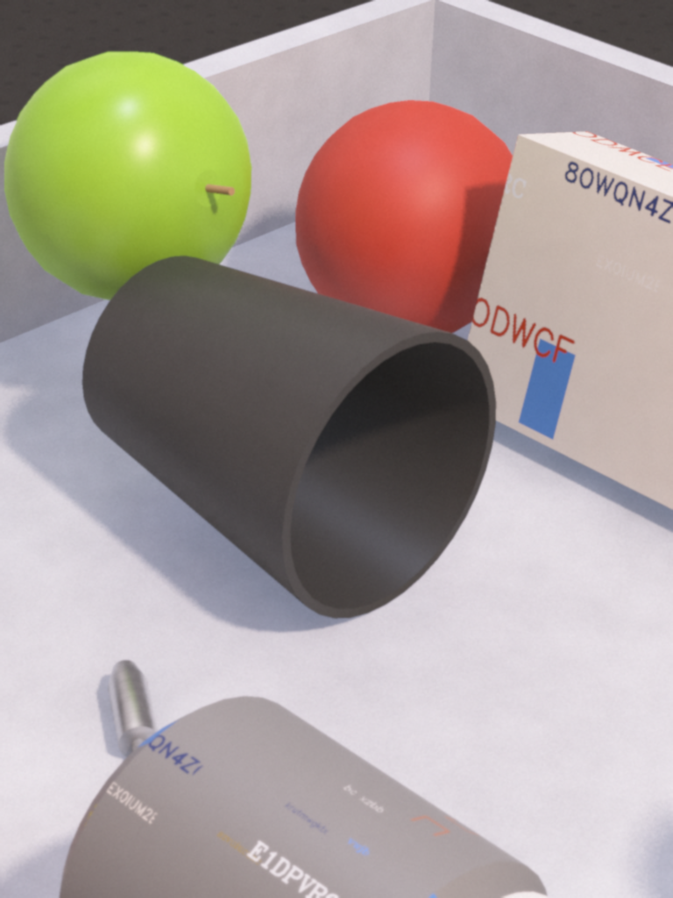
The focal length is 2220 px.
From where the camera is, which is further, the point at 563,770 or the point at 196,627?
the point at 196,627

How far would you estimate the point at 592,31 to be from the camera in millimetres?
2746

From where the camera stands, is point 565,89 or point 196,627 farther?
point 565,89

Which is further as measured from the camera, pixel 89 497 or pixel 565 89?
pixel 565 89

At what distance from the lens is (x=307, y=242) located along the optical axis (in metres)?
0.750

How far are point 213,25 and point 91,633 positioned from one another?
2169mm

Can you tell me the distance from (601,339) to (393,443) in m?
0.074

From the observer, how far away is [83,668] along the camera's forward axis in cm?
61.3

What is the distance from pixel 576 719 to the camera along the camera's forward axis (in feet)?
1.973

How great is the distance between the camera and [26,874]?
0.543 m

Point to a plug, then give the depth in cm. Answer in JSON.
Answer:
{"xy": [131, 706], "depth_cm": 58.3}

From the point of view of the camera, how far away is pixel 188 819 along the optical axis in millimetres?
456

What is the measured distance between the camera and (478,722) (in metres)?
0.599

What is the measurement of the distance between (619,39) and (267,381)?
7.237 ft

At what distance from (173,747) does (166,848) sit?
0.024 m

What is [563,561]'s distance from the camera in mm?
665

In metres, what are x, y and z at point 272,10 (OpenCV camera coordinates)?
(-0.080, -0.546, 2.768)

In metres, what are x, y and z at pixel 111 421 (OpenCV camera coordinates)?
(-0.066, -0.008, 0.653)
